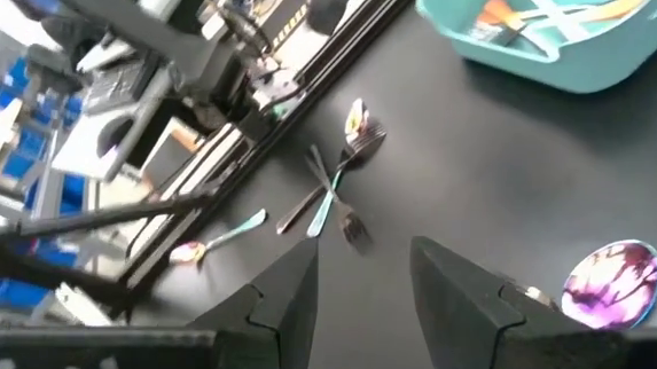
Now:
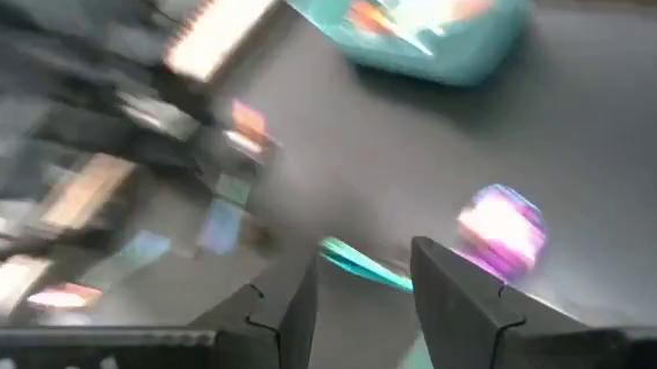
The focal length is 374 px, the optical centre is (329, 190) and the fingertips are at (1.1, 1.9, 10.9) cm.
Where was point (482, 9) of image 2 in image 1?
[626, 15]
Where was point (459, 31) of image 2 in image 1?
[592, 36]
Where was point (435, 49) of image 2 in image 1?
[558, 53]
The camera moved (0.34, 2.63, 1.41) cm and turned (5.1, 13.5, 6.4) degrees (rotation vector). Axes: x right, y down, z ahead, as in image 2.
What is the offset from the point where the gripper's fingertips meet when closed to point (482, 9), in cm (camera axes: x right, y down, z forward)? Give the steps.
Match in image 1: (626, 15)
Lens distortion: small
With the camera's turn undone = (626, 15) rotated by (-5.1, -13.5, -6.4) degrees = (481, 51)
Shift in y = 51 - 9 = 42 px
Pixels from centre = 51 - 190 = -139 px
Depth = (focal length * move down - pixels from centre * move ahead) / shift = (374 * 2.63 - (-139) * 1.41) / 42 = (983.62 - (-195.99)) / 42 = 1179.61 / 42 = 28.1 cm
Right of the camera = (x - centre x) * depth / focal length = (482 - 329) * 28.1 / 374 = 11.5 cm
Down from the camera = (y - centre y) * depth / focal length = (9 - 190) * 28.1 / 374 = -13.6 cm
From the fingertips = (right, down, depth) - fingertips = (11.5, -13.6, 28.1) - (1.1, 1.9, 10.9) = (10.4, -15.5, 17.2) cm
Between the fingers? no
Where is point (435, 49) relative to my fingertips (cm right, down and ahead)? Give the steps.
Match in image 1: (558, 53)
Lens distortion: small
With the camera's turn undone = (558, 53) rotated by (-5.1, -13.5, -6.4) degrees = (434, 84)
Shift in y = 84 - 49 = 35 px
Pixels from centre = 84 - 190 = -106 px
Depth = (focal length * move down - pixels from centre * move ahead) / shift = (374 * 2.63 - (-106) * 1.41) / 35 = (983.62 - (-149.46)) / 35 = 1133.08 / 35 = 32.4 cm
Right of the camera = (x - centre x) * depth / focal length = (435 - 329) * 32.4 / 374 = 9.2 cm
Down from the camera = (y - centre y) * depth / focal length = (49 - 190) * 32.4 / 374 = -12.2 cm
From the fingertips = (right, down, depth) - fingertips = (9.2, -12.2, 32.4) - (1.1, 1.9, 10.9) = (8.1, -14.1, 21.5) cm
Between the fingers? no
